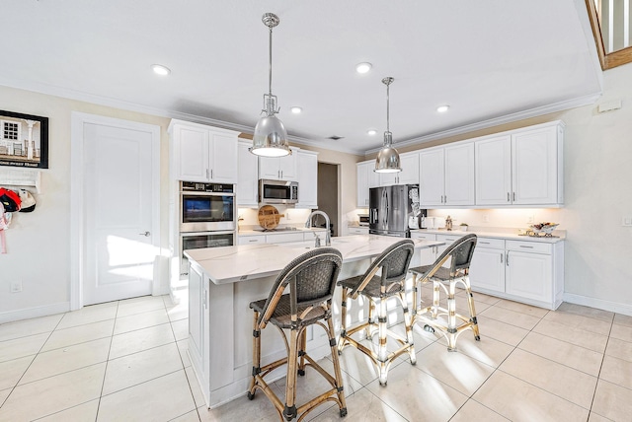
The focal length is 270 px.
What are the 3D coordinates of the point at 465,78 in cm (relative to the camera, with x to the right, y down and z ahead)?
(160, -142, 288)

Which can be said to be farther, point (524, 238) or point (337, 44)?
point (524, 238)

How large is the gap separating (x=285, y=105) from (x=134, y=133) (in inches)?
82.7

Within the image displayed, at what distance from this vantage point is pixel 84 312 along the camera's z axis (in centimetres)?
326

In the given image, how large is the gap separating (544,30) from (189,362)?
390 cm

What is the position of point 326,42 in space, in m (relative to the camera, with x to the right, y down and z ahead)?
(0.09, -1.42, 2.28)

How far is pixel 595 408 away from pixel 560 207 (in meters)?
2.72

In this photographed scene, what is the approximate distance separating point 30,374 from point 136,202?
2164 millimetres

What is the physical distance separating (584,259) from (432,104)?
9.26ft

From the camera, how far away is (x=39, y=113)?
309cm

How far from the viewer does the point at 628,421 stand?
5.32 ft

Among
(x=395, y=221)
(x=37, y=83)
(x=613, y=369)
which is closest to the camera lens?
(x=613, y=369)

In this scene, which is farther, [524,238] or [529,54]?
[524,238]

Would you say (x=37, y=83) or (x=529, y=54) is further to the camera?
(x=37, y=83)

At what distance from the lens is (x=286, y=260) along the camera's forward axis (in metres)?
1.95

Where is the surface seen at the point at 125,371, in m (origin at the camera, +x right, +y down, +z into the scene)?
(-1.48, 1.25, 2.11)

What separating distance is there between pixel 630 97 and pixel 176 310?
5.98 m

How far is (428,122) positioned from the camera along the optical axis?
14.4 ft

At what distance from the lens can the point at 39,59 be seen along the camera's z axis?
2562mm

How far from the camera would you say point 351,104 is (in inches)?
141

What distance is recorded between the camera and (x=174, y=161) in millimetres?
3541

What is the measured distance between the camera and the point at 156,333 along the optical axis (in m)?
2.73

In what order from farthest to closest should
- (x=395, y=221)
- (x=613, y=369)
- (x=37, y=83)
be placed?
1. (x=395, y=221)
2. (x=37, y=83)
3. (x=613, y=369)
